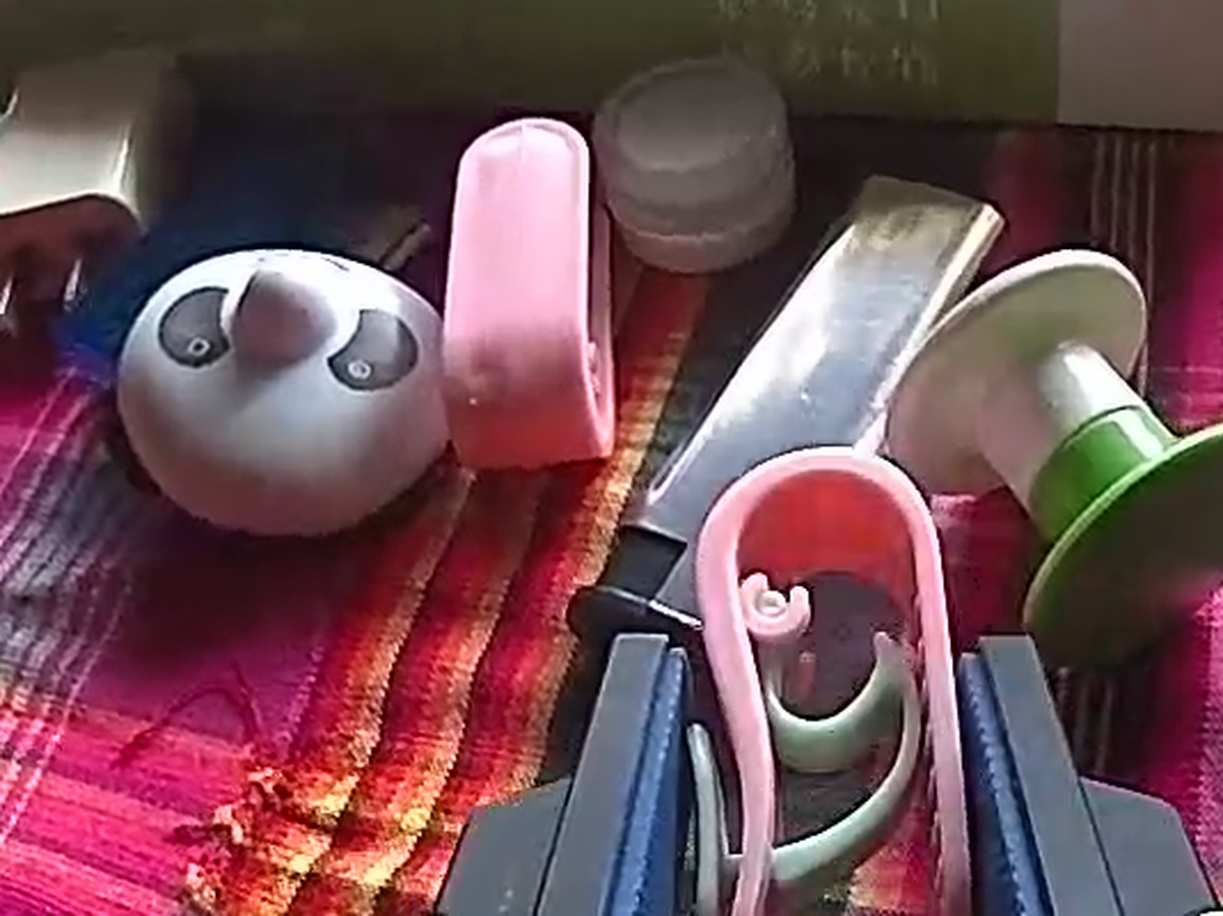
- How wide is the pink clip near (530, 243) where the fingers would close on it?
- 0.02m
